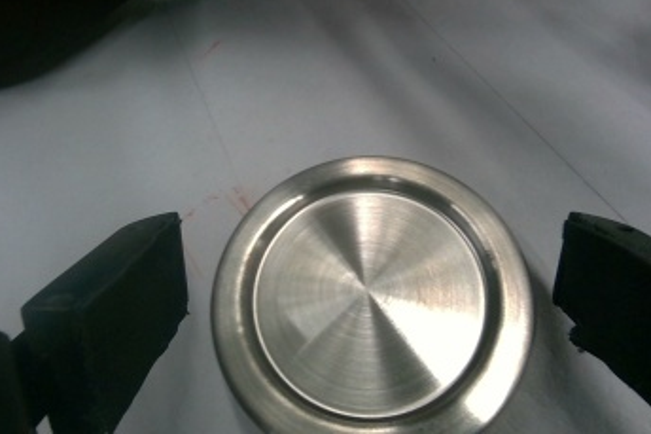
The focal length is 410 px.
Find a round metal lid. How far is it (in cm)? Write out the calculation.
Pixel: (373, 296)
Endpoints: (214, 294), (528, 294)
Span in pixels = 528 - 214 = 314 px
Physical span ≈ 7.0 cm
Depth = focal length * physical span / span in pixels = 410 * 7.0 / 314 = 9.1 cm
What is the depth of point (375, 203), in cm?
10.4
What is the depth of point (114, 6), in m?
0.18
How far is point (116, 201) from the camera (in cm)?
13.7
